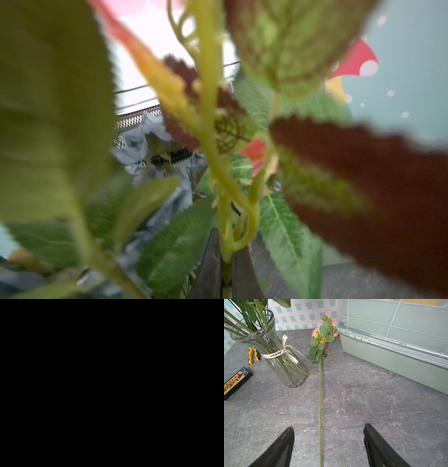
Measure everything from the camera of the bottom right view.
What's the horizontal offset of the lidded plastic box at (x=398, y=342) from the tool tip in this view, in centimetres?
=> Right 17.5cm.
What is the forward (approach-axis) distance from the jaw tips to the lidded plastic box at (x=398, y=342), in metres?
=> 0.186m.
